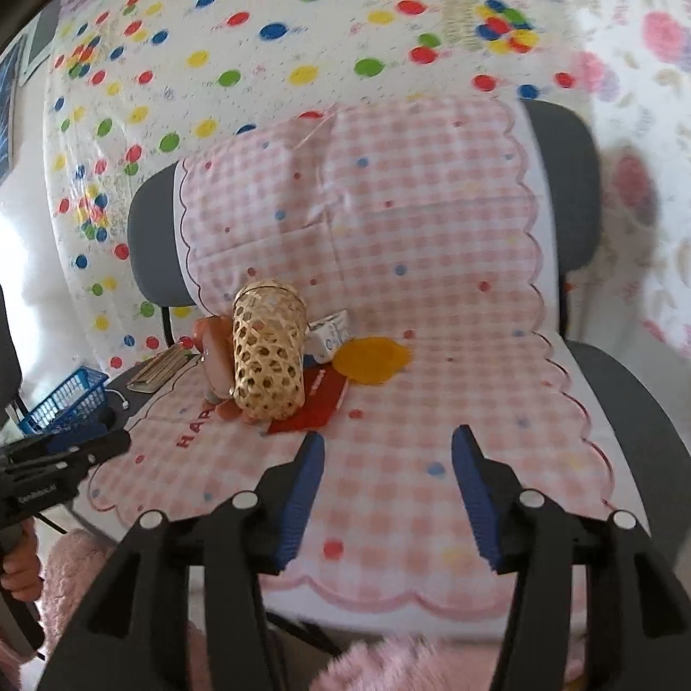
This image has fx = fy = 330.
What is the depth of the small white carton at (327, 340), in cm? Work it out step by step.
Actual size ≈ 5.7 cm
Edge pixels: (324, 317), (330, 361)
Apparent size = √((330 - 324)² + (361 - 317)²) = 44 px
Distance = focal length · actual size / apparent size = 330 · 5.7 / 44 = 42.8 cm
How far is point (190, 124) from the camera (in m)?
0.443
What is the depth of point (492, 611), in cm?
15.9
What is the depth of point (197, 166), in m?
0.418
